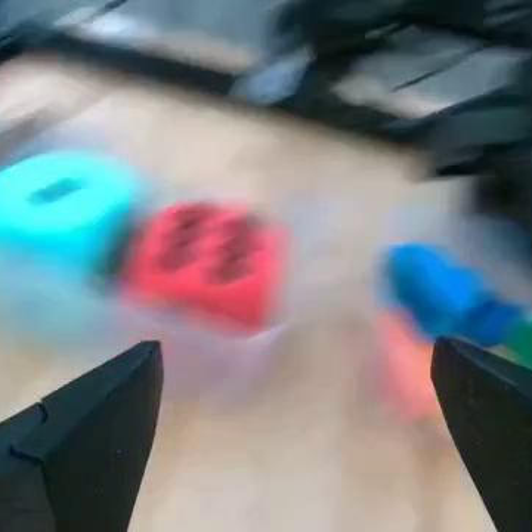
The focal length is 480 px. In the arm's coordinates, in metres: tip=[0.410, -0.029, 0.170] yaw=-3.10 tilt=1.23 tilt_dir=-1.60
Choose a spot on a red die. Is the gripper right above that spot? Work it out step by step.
Red die: pixel (204, 265)
Spot straight below the gripper: below the image
Error right in the image ≈ -0.019 m
Error up in the image ≈ 0.125 m
Image right, in the arm's axes = (cos(yaw), sin(yaw)) = (cos(-3.10), sin(-3.10)) = (-0.999, -0.042)
Image up, in the arm's axes = (-sin(yaw), cos(yaw)) = (0.042, -0.999)
Move = error right × image right + error up × image up = -0.019 × (-0.999, -0.042) + 0.125 × (0.042, -0.999) = (0.024, -0.124) m
Goal = tip + move = (0.410, -0.029) + (0.024, -0.124) = (0.434, -0.153) m
Length of the move = √(0.024² + (-0.124)²) = 0.126 m
Lined up (within 0.02 m)? 0.126 ≥ 0.02, so no
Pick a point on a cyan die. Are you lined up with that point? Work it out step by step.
Cyan die: pixel (48, 215)
Spot straight below the gripper: below the image
Error right in the image ≈ -0.106 m
Error up in the image ≈ 0.146 m
Image right, in the arm's axes = (cos(yaw), sin(yaw)) = (cos(-3.10), sin(-3.10)) = (-0.999, -0.042)
Image up, in the arm's axes = (-sin(yaw), cos(yaw)) = (0.042, -0.999)
Move = error right × image right + error up × image up = -0.106 × (-0.999, -0.042) + 0.146 × (0.042, -0.999) = (0.112, -0.141) m
Goal = tip + move = (0.410, -0.029) + (0.112, -0.141) = (0.522, -0.170) m
Length of the move = √(0.112² + (-0.141)²) = 0.180 m
Lined up (within 0.02 m)? 0.180 ≥ 0.02, so no
